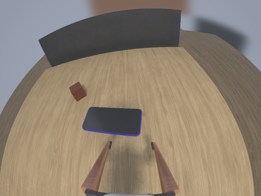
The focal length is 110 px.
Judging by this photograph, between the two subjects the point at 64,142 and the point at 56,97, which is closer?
the point at 64,142

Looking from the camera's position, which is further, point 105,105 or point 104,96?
point 104,96

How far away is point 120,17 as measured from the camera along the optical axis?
0.47 m

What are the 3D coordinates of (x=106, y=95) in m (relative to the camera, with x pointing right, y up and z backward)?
(-0.076, 0.009, -0.341)

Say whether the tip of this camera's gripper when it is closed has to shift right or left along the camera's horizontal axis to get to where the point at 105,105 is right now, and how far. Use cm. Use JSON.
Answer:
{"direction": "left", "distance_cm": 7.5}

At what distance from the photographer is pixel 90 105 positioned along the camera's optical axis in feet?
1.06

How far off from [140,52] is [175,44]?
28.1cm

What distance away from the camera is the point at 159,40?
1.934 ft

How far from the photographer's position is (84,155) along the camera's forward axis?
219 millimetres

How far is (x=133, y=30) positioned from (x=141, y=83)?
386mm

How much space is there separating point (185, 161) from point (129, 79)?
0.31 metres

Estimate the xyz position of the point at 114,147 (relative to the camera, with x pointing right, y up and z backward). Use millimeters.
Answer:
(-36, -114, -230)

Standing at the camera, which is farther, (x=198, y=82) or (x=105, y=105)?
(x=198, y=82)

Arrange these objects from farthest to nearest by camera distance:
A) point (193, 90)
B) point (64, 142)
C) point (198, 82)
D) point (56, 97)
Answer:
point (56, 97) → point (198, 82) → point (193, 90) → point (64, 142)

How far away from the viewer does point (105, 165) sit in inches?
7.96

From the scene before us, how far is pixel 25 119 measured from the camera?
309 millimetres

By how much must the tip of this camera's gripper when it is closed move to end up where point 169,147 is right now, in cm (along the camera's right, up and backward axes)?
(8.7, -3.3, -3.8)

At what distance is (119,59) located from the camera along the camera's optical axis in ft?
1.61

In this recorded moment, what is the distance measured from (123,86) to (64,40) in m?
0.55

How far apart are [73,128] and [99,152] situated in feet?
0.36

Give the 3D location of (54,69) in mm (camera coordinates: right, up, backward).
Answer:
(-479, 176, -545)

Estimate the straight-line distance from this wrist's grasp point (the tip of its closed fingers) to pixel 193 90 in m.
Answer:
0.27

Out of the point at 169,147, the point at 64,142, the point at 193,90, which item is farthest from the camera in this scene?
the point at 193,90

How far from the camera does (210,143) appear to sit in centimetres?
19.7

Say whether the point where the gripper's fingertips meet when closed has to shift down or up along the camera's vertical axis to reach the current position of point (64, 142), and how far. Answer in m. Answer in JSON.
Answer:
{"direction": "down", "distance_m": 0.046}

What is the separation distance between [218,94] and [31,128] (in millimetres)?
698

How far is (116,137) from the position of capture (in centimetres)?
24.6
